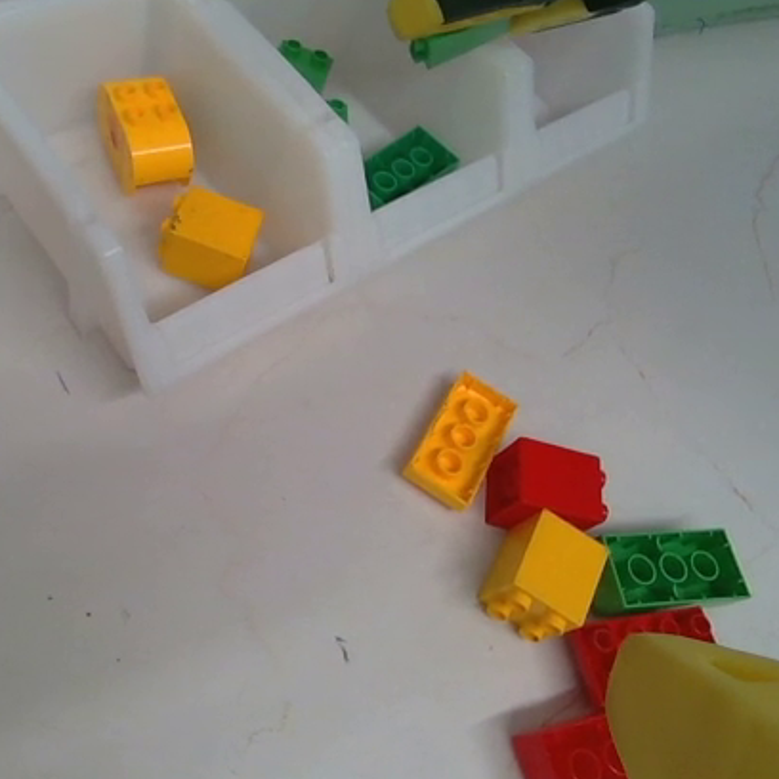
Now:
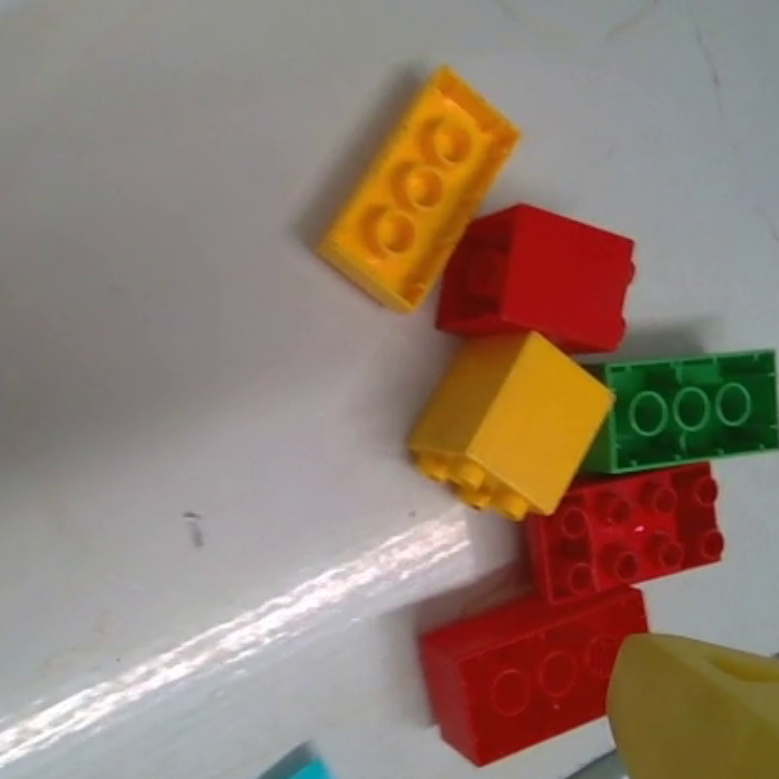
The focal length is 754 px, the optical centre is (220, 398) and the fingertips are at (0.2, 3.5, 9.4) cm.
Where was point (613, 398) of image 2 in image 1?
[609, 551]
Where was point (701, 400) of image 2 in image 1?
[679, 561]
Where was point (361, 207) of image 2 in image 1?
[426, 449]
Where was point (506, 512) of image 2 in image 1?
[553, 628]
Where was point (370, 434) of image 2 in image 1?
[453, 591]
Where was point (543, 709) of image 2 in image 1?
out of view
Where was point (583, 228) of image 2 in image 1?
[563, 450]
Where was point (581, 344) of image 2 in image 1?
[579, 519]
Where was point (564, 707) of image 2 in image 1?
out of view
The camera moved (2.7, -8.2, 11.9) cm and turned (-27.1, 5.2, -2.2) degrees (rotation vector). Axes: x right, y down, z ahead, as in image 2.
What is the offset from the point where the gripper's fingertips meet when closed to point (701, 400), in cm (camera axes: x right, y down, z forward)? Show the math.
Match in image 1: (679, 561)
Lens distortion: small
Without the rotation = (679, 561) rotated by (27.1, -5.2, 2.2) degrees = (592, 214)
Parallax in y = 214 - 400 = -186 px
Pixels from centre = 214 - 398 = -184 px
Depth = (focal length × move down - pixels from centre × move ahead) / parallax = (754 × (-8.2) - (-184) × 11.9) / (-186) = (-6182.8 - (-2189.6)) / (-186) = -3993.2 / (-186) = 21.5 cm
Right of the camera ≈ 13.9 cm
Down from the camera ≈ 0.1 cm
From the fingertips = (right, down, depth) - fingertips = (13.9, 0.1, 21.5) - (0.2, 3.5, 9.4) = (13.7, -3.4, 12.1) cm
Would the fingertips close on that exact spot? no
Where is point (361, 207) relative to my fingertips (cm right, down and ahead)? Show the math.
Match in image 1: (426, 449)
Lens distortion: small
Without the rotation = (426, 449) rotated by (27.1, -5.2, 2.2) degrees = (372, 85)
Parallax in y = 85 - 207 = -122 px
Pixels from centre = 85 - 398 = -313 px
Depth = (focal length × move down - pixels from centre × move ahead) / parallax = (754 × (-8.2) - (-313) × 11.9) / (-122) = (-6182.8 - (-3724.7)) / (-122) = -2458.1 / (-122) = 20.1 cm
Right of the camera = (x - centre x) × depth / focal length = (361 - 220) × 20.1 / 754 = 3.8 cm
Down from the camera = (y - centre y) × depth / focal length = (207 - 398) × 20.1 / 754 = -5.1 cm
From the fingertips = (right, down, depth) - fingertips = (3.8, -5.1, 20.1) - (0.2, 3.5, 9.4) = (3.6, -8.6, 10.7) cm
Would the fingertips close on that exact spot? no
